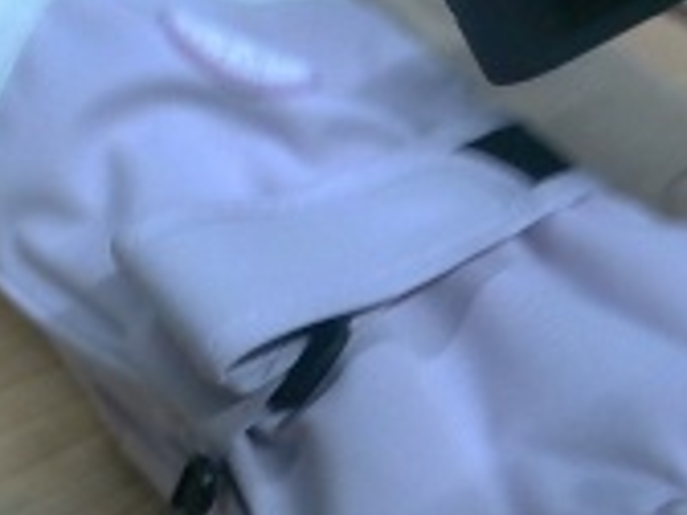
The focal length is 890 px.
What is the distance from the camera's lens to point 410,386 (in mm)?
128

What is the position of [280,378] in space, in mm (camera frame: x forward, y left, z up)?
(123, 9, -17)

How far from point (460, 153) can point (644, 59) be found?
0.660 ft

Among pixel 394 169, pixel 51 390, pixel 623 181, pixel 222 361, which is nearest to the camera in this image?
pixel 222 361

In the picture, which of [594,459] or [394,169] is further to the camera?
[394,169]

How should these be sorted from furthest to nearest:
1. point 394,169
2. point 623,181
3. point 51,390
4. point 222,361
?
point 623,181, point 51,390, point 394,169, point 222,361

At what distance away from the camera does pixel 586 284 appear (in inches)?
5.71

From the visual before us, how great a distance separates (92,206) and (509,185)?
71 mm

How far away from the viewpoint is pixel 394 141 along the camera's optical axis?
6.35 inches

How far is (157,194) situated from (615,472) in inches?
3.20

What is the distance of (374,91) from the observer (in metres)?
0.169

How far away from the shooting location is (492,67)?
0.519 feet

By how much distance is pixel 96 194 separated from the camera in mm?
146

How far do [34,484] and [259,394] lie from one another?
0.238 ft

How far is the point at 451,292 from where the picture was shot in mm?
138

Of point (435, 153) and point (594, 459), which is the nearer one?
point (594, 459)

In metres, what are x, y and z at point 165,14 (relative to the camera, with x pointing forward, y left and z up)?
(0.161, 0.032, 0.043)

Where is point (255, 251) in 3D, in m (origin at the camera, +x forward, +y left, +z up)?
(0.120, 0.012, 0.001)

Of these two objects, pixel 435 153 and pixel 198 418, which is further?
pixel 435 153

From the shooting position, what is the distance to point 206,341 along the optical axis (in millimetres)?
116

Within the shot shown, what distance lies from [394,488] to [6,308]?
114 mm

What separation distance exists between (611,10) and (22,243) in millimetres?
103

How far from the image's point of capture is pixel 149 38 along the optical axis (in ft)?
0.516
